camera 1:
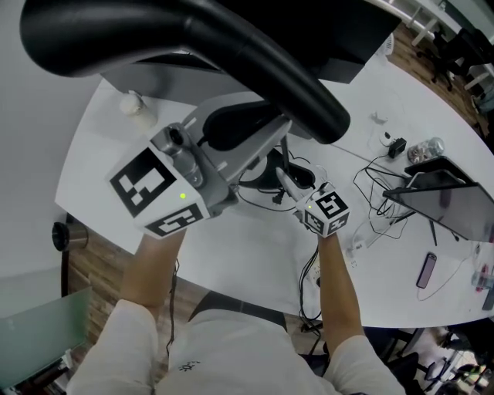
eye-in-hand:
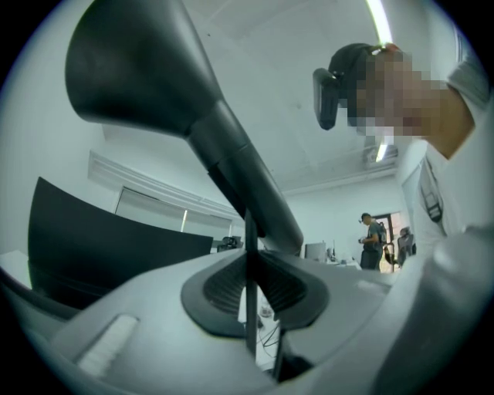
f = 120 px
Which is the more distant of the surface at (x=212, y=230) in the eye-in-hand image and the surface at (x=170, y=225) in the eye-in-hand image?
The surface at (x=212, y=230) in the eye-in-hand image
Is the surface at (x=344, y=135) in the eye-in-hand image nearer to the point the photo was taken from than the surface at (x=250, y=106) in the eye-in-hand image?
No
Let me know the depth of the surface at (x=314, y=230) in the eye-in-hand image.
Approx. 340 centimetres
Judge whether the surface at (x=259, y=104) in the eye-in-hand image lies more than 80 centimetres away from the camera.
Yes
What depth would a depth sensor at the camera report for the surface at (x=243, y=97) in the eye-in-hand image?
Approx. 180 centimetres
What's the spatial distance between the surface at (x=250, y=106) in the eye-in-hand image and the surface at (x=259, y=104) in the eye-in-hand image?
Approx. 17 centimetres
